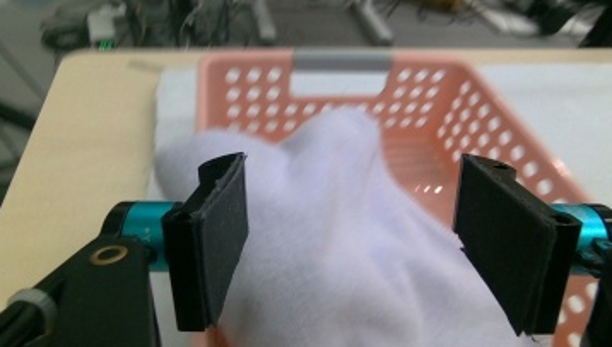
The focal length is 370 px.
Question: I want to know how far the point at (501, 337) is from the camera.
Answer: That's 206 mm.

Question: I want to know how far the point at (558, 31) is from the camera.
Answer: That's 2168 mm.

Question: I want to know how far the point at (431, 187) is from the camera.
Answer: That's 307 mm.

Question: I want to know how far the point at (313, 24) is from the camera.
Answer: That's 1877 mm.

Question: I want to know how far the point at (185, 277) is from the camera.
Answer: That's 70 mm.

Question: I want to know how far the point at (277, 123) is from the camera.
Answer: That's 305 mm.

